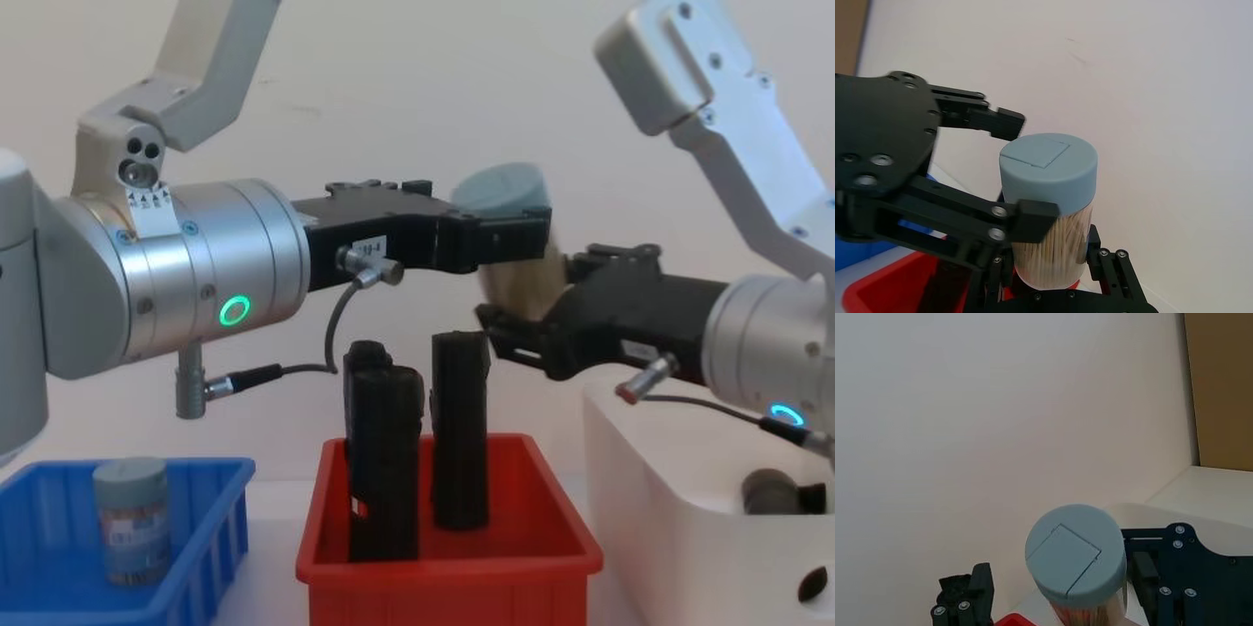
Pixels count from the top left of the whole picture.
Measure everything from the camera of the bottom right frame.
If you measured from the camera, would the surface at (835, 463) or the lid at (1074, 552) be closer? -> The lid at (1074, 552) is the nearer one.
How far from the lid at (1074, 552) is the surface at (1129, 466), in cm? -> approx 58.2 cm
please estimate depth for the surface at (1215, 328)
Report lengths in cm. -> 70.5 cm.
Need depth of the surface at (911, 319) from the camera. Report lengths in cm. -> It's roughly 41.4 cm from the lens.
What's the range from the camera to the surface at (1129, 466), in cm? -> Depth: 72.3 cm.
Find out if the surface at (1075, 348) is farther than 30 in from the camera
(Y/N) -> N.
